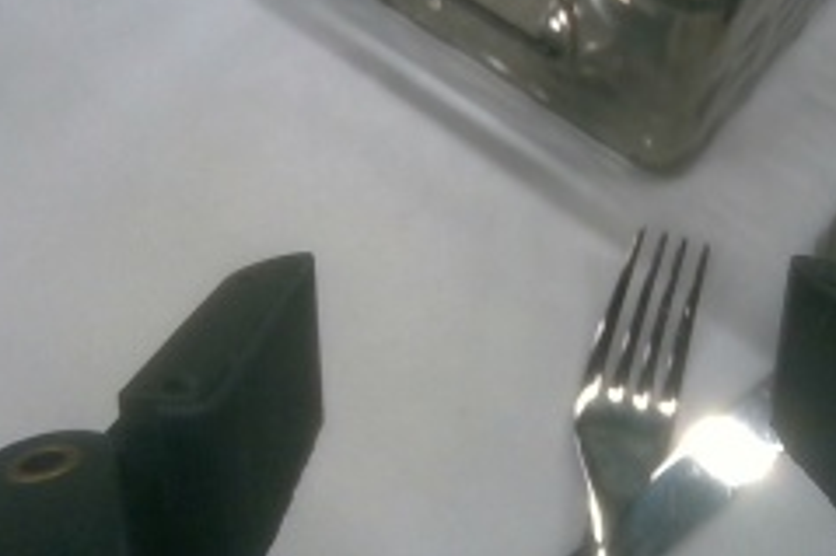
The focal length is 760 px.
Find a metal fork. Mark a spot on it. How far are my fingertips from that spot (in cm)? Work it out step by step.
Where the fingertips would meet: at (538, 296), depth ~ 11.2 cm
Metal fork: at (624, 407), depth ~ 19.3 cm
Forward = object depth - fingertip depth = 19.3 - 11.2 = 8.1 cm
Right of the fingertips ~ 2.8 cm
Down from the fingertips ~ 3.3 cm
Straight-line distance = sqrt(forward**2 + right**2 + down**2) = sqrt(8.1**2 + 2.8**2 + 3.3**2) = 9.2 cm
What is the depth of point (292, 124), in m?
0.237
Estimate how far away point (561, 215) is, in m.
0.214
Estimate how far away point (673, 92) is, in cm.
17.3
